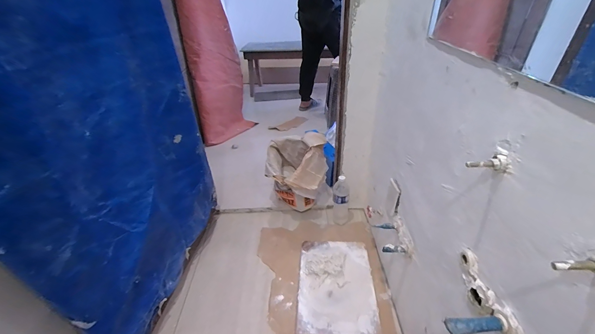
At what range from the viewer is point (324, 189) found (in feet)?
4.89

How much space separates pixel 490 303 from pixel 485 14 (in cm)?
192.0

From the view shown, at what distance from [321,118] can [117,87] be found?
1637mm

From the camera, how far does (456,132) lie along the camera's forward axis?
548 millimetres

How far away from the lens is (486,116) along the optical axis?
465 millimetres

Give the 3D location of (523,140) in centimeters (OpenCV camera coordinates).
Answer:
(33.5, -4.0, 39.3)

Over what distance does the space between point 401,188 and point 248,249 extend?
29.65 inches

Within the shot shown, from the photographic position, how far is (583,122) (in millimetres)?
310

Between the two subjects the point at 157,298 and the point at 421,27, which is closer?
the point at 421,27

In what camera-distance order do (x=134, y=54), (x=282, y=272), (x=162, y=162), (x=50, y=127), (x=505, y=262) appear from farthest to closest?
(x=282, y=272)
(x=162, y=162)
(x=134, y=54)
(x=50, y=127)
(x=505, y=262)

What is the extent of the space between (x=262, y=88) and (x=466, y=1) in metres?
1.82

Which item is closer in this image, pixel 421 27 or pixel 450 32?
pixel 421 27

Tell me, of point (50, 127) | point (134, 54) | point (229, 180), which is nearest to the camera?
point (50, 127)

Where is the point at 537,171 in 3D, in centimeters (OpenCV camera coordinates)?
(33.9, 0.6, 37.5)

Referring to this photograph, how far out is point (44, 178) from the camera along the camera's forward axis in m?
0.53

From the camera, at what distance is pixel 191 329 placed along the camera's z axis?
979 mm

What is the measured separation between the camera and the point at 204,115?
1888mm

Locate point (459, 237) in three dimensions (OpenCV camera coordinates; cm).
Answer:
(34.5, 15.1, 56.5)

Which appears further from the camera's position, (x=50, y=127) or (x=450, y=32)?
(x=450, y=32)

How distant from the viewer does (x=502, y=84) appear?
0.42 metres

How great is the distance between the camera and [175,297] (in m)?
1.07

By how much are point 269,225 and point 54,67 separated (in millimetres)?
1009

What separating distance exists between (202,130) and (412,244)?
5.328ft
